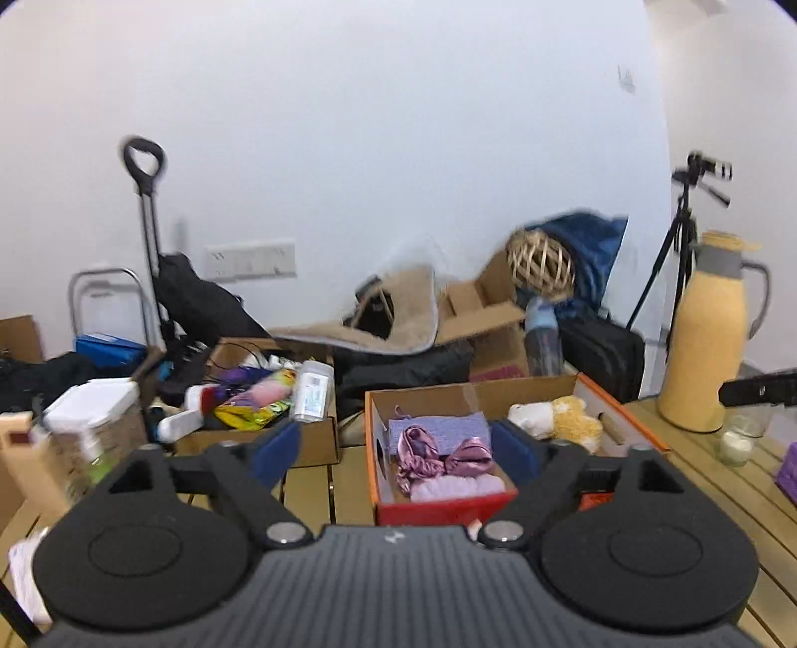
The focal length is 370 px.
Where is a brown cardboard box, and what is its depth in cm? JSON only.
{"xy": [491, 309], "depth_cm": 66.2}
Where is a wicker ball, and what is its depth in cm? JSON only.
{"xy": [538, 259], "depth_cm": 90.7}
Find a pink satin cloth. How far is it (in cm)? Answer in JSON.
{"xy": [419, 457], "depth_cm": 39.5}
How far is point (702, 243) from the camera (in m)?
0.419
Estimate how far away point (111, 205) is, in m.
0.787
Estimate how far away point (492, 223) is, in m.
1.010
